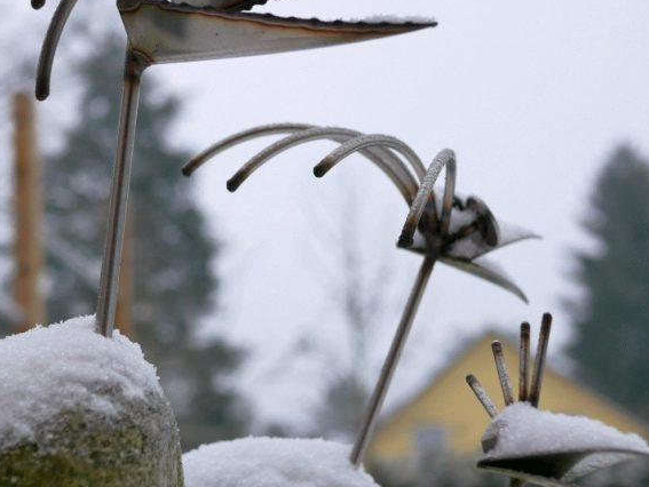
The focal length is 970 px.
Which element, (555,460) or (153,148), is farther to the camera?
(153,148)

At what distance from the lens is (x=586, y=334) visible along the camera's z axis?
1291cm

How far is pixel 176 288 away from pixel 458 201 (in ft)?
26.1

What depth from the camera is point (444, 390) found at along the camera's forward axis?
26.4ft

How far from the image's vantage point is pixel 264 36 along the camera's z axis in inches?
17.8

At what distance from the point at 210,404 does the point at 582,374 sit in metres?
7.00

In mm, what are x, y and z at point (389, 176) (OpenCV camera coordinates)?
(44, -45, 672)

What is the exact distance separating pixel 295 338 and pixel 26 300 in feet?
11.9

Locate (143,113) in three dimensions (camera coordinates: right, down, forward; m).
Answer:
(-1.56, -1.12, 8.34)

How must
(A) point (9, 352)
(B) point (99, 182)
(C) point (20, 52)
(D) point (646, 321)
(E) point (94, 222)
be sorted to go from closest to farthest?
(A) point (9, 352) → (C) point (20, 52) → (E) point (94, 222) → (B) point (99, 182) → (D) point (646, 321)

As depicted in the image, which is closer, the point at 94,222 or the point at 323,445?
the point at 323,445

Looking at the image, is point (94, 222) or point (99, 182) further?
point (99, 182)

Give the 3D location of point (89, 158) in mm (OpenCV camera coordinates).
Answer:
(-1839, -670, 7552)

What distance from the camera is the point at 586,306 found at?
517 inches

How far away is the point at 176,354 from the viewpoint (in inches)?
270

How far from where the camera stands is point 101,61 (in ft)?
17.3

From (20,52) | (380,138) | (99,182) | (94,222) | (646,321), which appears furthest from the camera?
(646,321)

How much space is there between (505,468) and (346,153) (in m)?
0.19

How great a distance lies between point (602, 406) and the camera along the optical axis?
7.90 meters

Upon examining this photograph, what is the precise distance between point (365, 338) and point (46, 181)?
2906mm

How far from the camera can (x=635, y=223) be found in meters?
13.5

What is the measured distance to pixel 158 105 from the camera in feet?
27.8

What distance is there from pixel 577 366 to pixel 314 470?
41.9 ft
